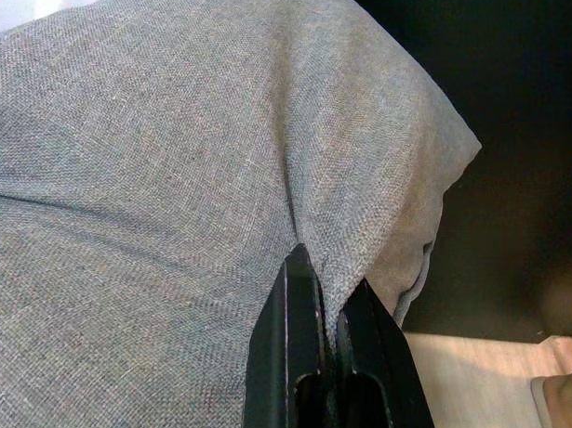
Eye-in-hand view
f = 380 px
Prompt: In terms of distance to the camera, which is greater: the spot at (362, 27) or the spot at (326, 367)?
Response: It would be the spot at (362, 27).

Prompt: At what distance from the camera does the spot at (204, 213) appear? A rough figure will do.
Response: Depth: 112 mm.

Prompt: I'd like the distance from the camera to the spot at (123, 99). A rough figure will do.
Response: The depth is 118 mm.

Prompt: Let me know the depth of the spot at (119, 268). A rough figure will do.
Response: About 100 mm from the camera.

